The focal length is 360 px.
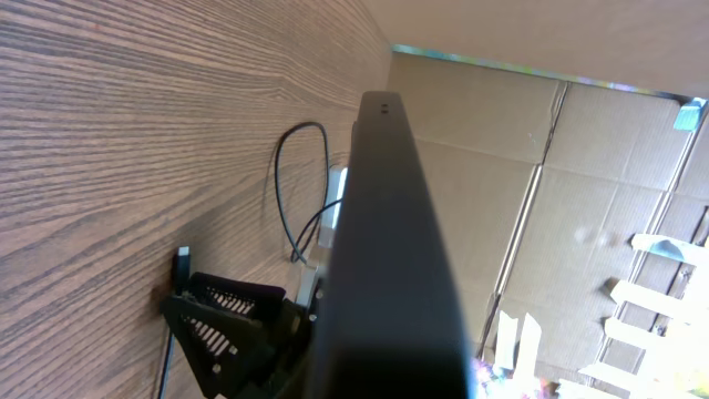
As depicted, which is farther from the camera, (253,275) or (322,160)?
(322,160)

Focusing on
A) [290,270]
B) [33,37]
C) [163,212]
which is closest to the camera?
[33,37]

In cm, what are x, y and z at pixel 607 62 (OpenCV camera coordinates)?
(48.6, -26.5, 68.7)

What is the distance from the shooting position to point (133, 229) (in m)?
0.229

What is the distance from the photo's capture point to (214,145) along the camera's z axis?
0.291 m

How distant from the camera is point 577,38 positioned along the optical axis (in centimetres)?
58.6

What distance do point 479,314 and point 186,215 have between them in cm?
95.6

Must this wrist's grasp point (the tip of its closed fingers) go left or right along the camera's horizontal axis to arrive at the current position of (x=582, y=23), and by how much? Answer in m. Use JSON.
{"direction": "right", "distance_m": 0.335}

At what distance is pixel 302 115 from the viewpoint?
45.9 cm

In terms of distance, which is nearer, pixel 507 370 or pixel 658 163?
pixel 658 163

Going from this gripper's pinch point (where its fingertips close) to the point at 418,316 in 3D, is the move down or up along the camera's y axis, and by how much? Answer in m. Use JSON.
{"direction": "up", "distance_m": 0.016}

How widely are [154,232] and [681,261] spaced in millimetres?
1152

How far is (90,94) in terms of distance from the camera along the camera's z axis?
0.593 ft

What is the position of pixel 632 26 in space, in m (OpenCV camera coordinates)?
(0.387, -0.243, 0.498)

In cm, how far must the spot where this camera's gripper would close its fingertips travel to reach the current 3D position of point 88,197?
17.7

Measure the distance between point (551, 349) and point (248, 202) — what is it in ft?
3.318

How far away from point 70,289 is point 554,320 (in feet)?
3.612

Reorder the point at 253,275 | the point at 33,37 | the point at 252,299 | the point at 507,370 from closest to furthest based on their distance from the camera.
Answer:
the point at 33,37 < the point at 252,299 < the point at 253,275 < the point at 507,370

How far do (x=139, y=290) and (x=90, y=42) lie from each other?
15.8cm

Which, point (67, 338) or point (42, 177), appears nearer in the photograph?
point (42, 177)

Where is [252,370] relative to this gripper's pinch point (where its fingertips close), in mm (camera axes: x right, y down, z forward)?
(-69, 83, 149)

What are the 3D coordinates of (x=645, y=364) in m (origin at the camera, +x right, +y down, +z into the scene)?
(0.778, 0.441, 0.957)

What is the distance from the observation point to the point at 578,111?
87.5 cm

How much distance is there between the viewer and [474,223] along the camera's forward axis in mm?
989

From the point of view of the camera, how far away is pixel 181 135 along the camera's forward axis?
25.1 centimetres

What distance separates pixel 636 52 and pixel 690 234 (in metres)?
0.551

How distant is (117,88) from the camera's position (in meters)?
0.195
